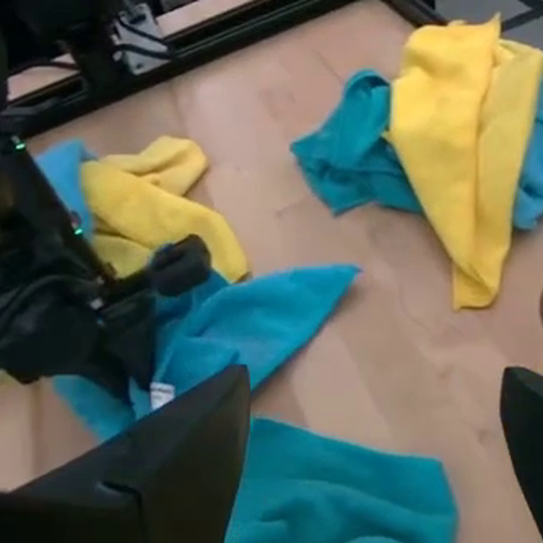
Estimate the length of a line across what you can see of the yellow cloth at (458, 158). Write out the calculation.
Physical size ≈ 10.4 cm
Opposite edges: (395, 146), (519, 171)
Apparent size = √((519 − 395)² + (171 − 146)²) = 126 px
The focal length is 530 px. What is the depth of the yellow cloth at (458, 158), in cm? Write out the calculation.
Depth = focal length × physical size ÷ apparent size = 530 × 10.4 ÷ 126 = 43.7 cm
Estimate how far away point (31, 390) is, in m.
0.421
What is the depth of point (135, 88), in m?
0.659
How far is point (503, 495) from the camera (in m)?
0.312
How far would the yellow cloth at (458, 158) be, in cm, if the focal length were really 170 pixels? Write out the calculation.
Depth = focal length × physical size ÷ apparent size = 170 × 10.4 ÷ 126 = 14.0 cm
